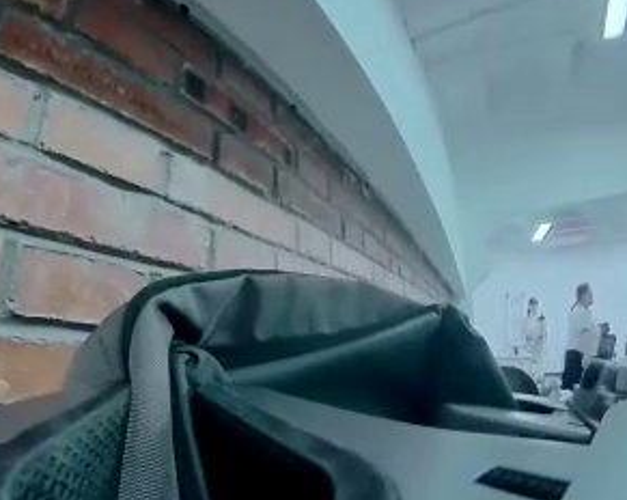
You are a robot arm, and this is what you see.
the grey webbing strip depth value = 7.9 cm
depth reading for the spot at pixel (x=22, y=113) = 14.3 cm
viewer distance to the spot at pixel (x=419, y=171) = 67.7 cm
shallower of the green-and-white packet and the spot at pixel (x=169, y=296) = not visible
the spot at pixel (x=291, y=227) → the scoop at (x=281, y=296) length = can't see any scoop
